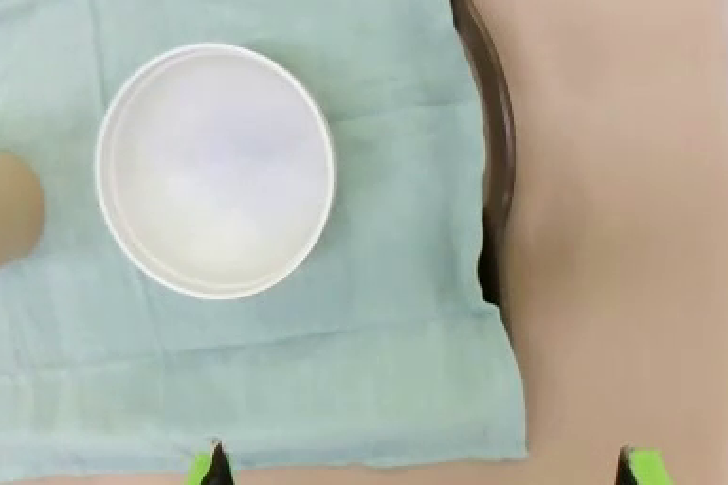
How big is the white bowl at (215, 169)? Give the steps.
True size ≈ 11.9 cm
Opposite edges: (215, 44), (215, 298)
Size in the image = 298 - 44 = 254 px
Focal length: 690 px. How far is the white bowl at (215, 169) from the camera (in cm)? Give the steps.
Distance from the camera = focal length · true size / size in the image = 690 · 11.9 / 254 = 32.3 cm
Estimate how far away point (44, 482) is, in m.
0.42
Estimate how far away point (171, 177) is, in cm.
32.0
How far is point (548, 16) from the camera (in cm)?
31.5
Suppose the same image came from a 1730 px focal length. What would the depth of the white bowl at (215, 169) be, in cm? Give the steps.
Distance from the camera = focal length · true size / size in the image = 1730 · 11.9 / 254 = 81.1 cm
